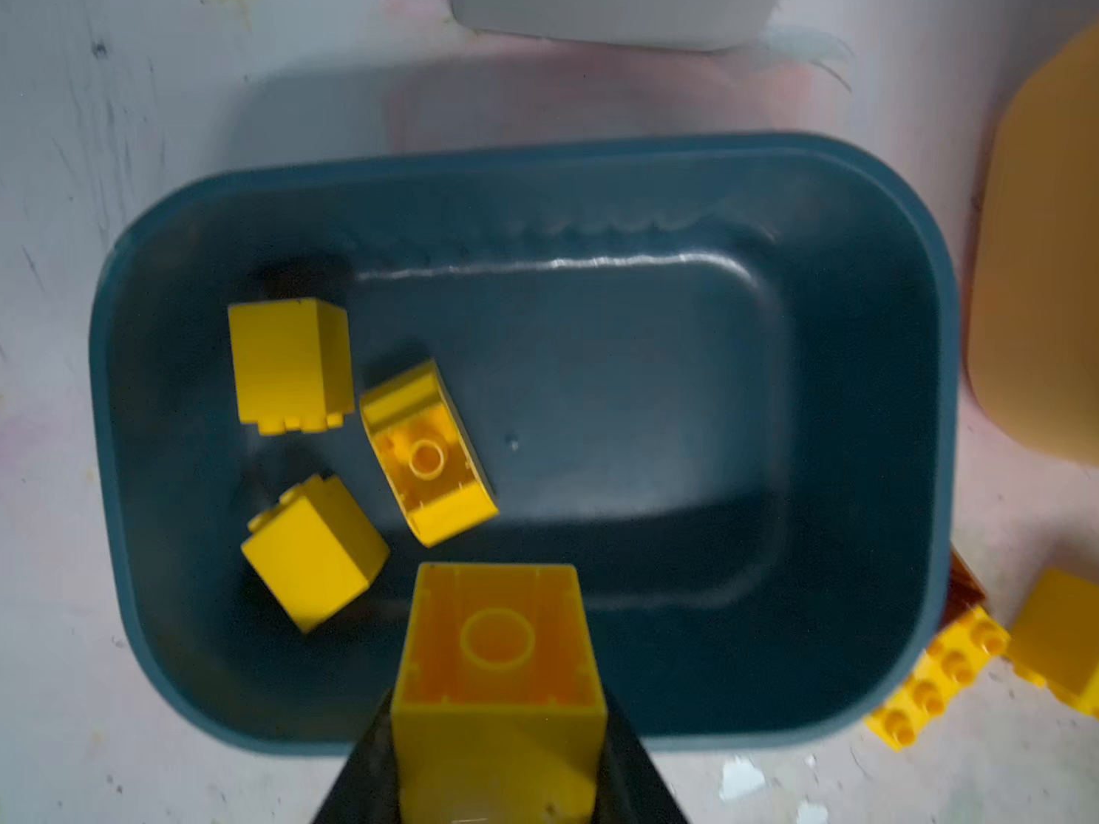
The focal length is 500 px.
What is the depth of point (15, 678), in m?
0.224
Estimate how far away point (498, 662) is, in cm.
8.1
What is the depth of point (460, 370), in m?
0.202
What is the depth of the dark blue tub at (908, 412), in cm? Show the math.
True size ≈ 24.4 cm
Edge pixels: (100, 472), (954, 431)
Apparent size = √((954 - 100)² + (472 - 431)²) = 855 px
Depth = focal length × true size / apparent size = 500 × 24.4 / 855 = 14.3 cm
